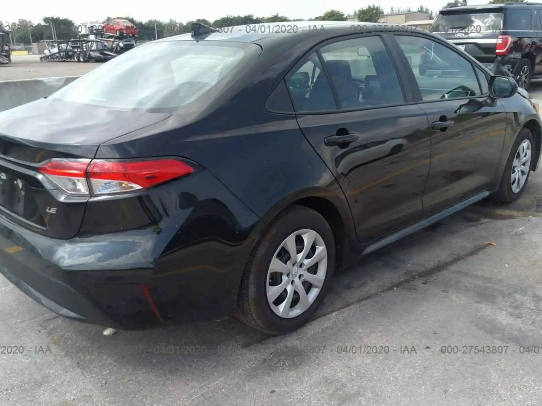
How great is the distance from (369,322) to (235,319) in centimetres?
79

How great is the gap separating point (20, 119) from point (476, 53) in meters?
10.5

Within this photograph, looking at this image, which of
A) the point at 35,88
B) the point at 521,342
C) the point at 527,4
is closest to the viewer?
the point at 521,342

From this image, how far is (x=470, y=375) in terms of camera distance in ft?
9.02

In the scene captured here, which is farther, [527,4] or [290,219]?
[527,4]

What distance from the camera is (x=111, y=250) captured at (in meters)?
2.37

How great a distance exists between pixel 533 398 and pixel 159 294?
1804mm

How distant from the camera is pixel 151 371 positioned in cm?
280

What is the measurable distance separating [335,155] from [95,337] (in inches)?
67.4

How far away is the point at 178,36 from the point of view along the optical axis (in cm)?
368

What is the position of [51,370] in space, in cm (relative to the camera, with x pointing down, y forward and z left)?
(87, 279, 114)

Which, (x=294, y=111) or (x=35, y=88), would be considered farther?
(x=35, y=88)

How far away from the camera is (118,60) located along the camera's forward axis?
362 centimetres

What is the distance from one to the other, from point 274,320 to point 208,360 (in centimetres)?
41

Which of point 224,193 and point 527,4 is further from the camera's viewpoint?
point 527,4

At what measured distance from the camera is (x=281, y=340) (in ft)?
10.1

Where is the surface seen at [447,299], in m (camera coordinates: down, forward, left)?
(0.61, 3.51, -1.12)

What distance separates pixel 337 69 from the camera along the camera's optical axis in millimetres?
3290

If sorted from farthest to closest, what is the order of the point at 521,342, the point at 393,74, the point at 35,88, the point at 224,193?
the point at 35,88, the point at 393,74, the point at 521,342, the point at 224,193

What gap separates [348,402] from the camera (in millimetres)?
2562

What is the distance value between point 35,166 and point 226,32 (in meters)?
1.59

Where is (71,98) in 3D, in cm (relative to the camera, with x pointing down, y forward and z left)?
(-62, 321, 117)

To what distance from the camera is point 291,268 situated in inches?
118
